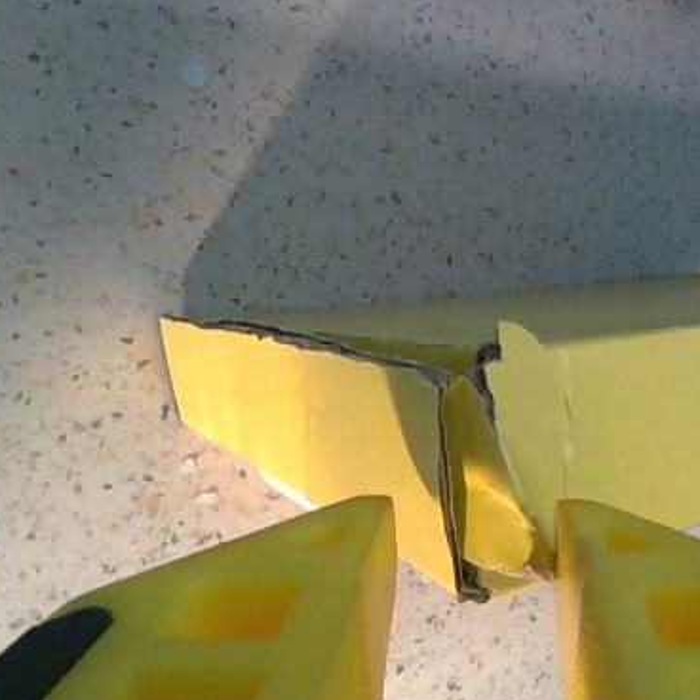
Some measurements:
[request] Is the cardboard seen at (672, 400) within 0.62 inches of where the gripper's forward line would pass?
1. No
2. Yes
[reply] 1.
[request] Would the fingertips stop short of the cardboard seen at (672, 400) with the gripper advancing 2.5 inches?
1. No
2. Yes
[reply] 1.
